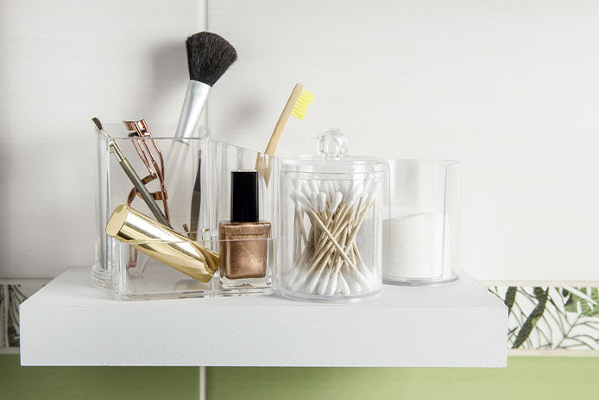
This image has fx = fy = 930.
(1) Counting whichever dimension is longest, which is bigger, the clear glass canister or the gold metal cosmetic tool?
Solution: The clear glass canister
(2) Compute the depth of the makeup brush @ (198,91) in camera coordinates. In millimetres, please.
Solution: 647 mm
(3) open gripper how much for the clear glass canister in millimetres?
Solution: 65 mm
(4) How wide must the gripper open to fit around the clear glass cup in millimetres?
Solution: 51 mm
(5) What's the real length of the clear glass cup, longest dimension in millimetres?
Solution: 84 mm
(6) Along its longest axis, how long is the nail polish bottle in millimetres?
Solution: 74 mm
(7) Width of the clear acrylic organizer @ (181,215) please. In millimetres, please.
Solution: 119 mm
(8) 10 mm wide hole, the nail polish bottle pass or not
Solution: No
